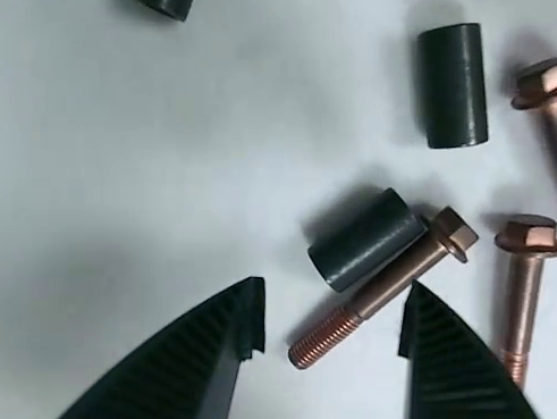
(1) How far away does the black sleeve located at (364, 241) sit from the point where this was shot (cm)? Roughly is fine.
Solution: Approx. 16cm.
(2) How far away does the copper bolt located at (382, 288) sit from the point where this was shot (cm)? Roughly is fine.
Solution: Approx. 16cm.
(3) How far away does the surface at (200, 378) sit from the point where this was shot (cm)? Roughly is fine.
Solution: Approx. 10cm.
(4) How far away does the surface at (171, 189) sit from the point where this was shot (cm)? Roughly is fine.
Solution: Approx. 17cm.
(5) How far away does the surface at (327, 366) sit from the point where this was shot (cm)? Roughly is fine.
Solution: Approx. 18cm.
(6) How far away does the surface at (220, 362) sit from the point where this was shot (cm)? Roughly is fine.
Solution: Approx. 10cm.
